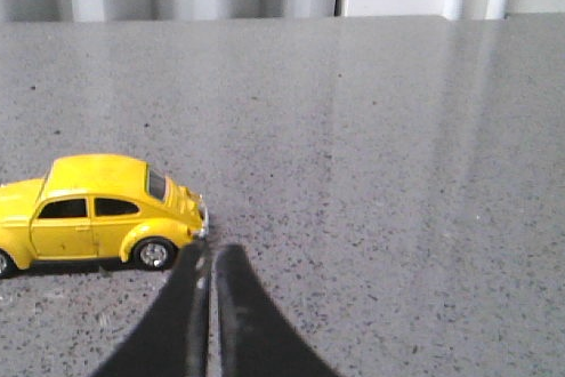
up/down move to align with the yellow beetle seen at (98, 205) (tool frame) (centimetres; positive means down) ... 4
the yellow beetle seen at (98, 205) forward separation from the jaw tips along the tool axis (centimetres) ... 11
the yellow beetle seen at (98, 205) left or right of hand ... left
